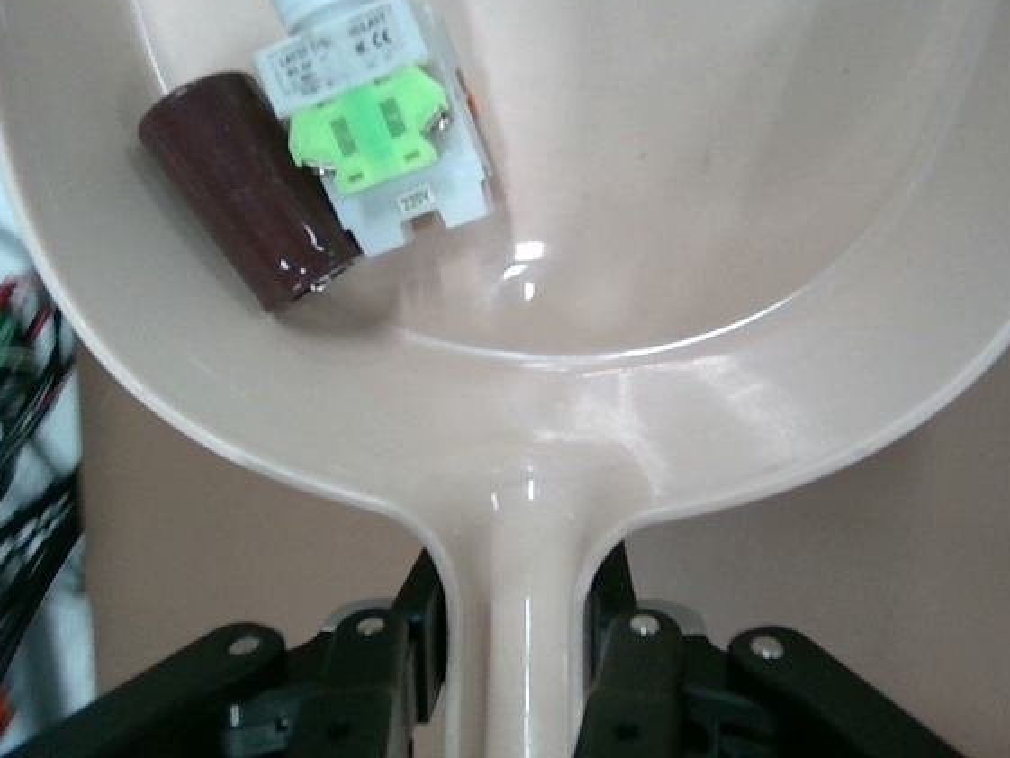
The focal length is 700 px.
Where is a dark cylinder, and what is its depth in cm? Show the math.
Pixel: (215, 135)
Edge pixels: (180, 87), (323, 282)
Apparent size = √((323 - 180)² + (282 - 87)²) = 242 px
Physical size ≈ 5.1 cm
Distance = focal length · physical size / apparent size = 700 · 5.1 / 242 = 14.8 cm
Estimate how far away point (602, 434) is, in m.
0.159
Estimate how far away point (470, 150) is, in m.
0.159
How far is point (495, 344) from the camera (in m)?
0.177
